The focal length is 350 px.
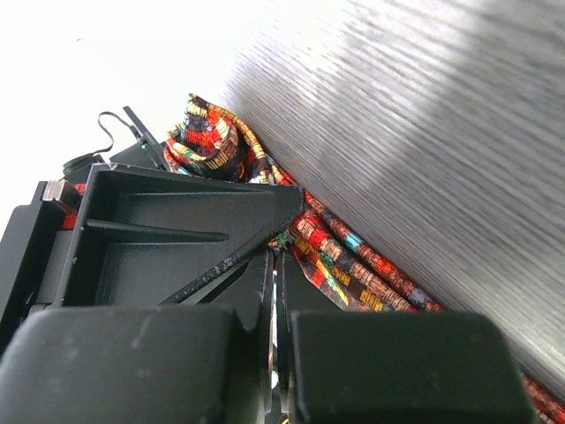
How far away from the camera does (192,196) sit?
0.14 meters

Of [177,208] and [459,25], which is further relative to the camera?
[177,208]

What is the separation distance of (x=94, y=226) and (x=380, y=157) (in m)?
0.10

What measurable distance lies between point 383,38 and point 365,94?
0.01m

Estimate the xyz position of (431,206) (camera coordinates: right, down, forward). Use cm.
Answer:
(3.6, -0.1, 8.5)

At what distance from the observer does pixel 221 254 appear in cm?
12.6

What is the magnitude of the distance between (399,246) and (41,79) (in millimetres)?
767

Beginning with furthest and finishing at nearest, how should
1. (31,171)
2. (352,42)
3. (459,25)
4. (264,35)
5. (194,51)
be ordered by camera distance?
(31,171) → (194,51) → (264,35) → (352,42) → (459,25)

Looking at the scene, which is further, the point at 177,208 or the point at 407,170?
the point at 177,208

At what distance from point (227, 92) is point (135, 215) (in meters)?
0.07

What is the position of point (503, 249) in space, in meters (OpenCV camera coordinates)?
(0.047, 0.008, 0.074)

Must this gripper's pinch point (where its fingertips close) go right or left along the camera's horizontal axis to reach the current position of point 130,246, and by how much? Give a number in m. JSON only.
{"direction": "left", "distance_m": 0.055}

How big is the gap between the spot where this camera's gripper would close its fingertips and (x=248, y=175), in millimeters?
38

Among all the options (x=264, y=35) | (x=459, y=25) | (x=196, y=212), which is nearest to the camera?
(x=459, y=25)

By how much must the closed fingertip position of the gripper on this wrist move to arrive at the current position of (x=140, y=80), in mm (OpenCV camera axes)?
(-132, -141, 173)

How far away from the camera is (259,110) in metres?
0.14

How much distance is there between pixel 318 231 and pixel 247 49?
0.229 feet

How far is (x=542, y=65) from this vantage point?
48 mm

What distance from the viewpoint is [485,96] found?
58 millimetres

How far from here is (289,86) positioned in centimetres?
10.8

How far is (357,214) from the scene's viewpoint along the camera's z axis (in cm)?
11.9

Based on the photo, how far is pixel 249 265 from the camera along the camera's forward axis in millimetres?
116

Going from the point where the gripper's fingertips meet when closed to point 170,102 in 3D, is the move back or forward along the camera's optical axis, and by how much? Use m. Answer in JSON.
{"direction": "forward", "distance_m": 0.116}

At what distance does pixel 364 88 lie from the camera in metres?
0.08

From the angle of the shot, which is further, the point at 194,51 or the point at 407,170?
the point at 194,51

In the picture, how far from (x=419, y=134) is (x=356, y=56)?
0.02 m

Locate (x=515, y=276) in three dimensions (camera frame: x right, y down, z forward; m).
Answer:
(0.051, 0.014, 0.075)
